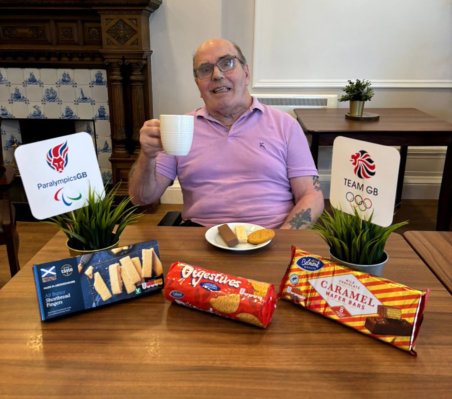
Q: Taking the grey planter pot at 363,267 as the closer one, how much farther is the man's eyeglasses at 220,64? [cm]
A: 77.9 cm
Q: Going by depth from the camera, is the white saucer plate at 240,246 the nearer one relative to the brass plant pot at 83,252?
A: no
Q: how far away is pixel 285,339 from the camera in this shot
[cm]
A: 106.4 cm
